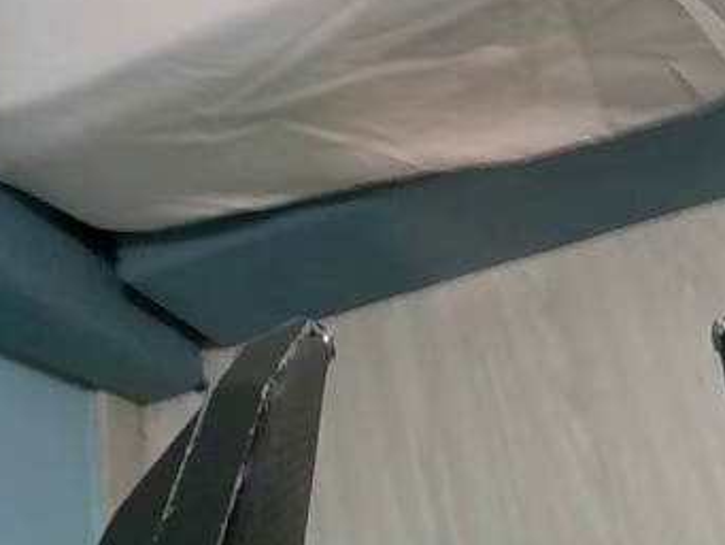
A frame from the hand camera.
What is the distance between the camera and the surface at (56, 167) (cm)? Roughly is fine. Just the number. 62
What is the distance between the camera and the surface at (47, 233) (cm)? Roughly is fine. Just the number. 68
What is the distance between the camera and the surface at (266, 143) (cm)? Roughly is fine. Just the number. 62
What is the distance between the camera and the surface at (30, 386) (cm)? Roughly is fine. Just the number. 78
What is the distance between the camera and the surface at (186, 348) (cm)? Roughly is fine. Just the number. 86
